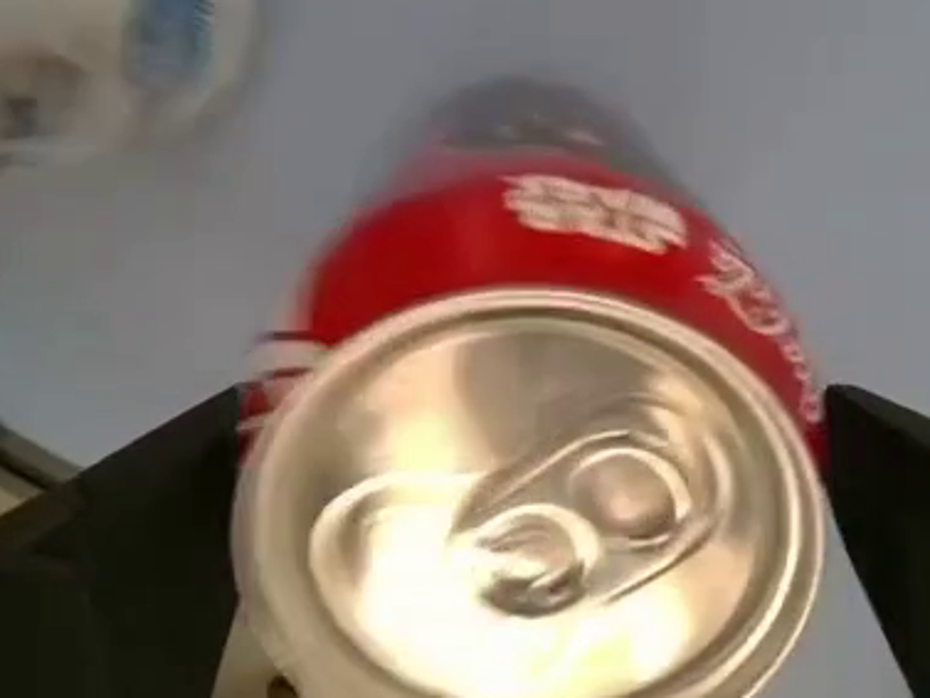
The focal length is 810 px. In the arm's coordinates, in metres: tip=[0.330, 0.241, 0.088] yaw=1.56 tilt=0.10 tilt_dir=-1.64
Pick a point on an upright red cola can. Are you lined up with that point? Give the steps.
Upright red cola can: at (534, 504)
Spot straight below the gripper: (555, 422)
Gap right in the image ≈ -0.002 m
Gap up in the image ≈ 0.011 m, after correcting for the viewing angle (in raw pixels, the point is below the landing spot)
Image right, in the arm's axes = (cos(yaw), sin(yaw)) = (cos(1.56), sin(1.56)) = (0.011, 1.000)
Image up, in the arm's axes = (-sin(yaw), cos(yaw)) = (-1.000, 0.011)
Move = gap right × image right + gap up × image up = -0.002 × (0.011, 1.000) + 0.011 × (-1.000, 0.011) = (-0.011, -0.002) m
Target = tip + move = (0.330, 0.241) + (-0.011, -0.002) = (0.319, 0.239) m
Length of the move = √((-0.011)² + (-0.002)²) = 0.011 m
Lined up (within 0.02 m)? 0.011 < 0.02, so yes
